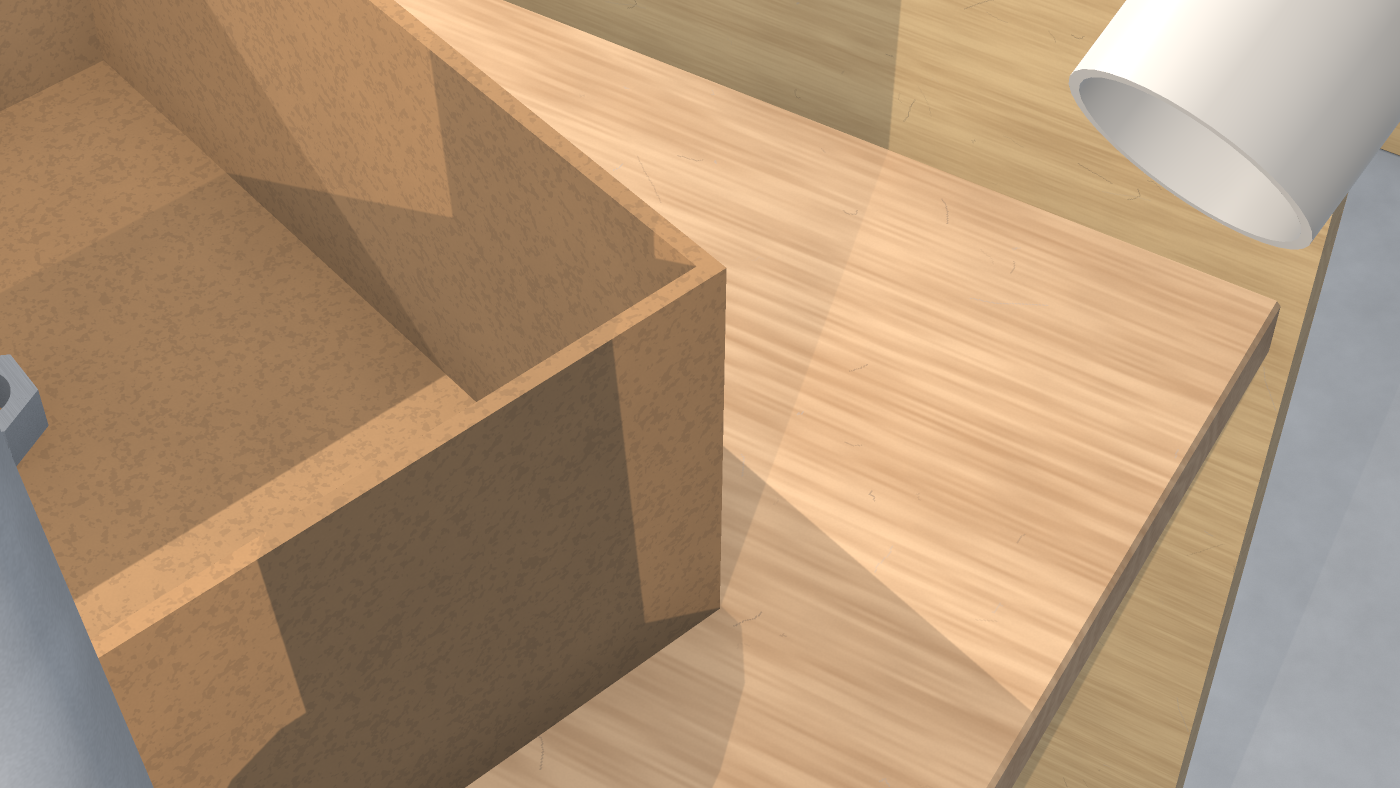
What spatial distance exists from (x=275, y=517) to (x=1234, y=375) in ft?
1.204

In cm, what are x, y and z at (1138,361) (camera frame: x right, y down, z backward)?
(16.9, -1.3, -94.4)

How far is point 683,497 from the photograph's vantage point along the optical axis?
0.799 metres

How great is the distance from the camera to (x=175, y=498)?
2.924 ft

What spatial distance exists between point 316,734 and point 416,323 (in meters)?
0.237

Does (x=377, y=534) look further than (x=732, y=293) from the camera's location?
No

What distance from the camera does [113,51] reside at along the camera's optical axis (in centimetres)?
103.9

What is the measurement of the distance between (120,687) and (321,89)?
11.93 inches

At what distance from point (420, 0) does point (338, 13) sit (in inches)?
9.73

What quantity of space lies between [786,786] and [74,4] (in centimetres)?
46.5

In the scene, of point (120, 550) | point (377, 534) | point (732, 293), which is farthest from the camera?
point (732, 293)

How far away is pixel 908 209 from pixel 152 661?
1.445ft

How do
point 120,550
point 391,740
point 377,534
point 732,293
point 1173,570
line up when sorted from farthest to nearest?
point 1173,570
point 732,293
point 120,550
point 391,740
point 377,534

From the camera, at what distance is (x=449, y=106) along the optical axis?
0.814m

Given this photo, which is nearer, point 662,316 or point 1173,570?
point 662,316

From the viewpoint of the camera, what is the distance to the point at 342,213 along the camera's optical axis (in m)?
0.932

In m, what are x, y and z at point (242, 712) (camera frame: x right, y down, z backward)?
(-0.131, 0.091, -0.698)

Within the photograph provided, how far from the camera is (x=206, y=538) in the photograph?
87.9 centimetres

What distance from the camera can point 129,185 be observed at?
1.002 meters

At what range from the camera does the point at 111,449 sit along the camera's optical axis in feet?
2.975

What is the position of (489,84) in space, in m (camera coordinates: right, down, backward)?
(-0.068, -0.100, -0.792)

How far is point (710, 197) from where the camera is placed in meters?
1.004
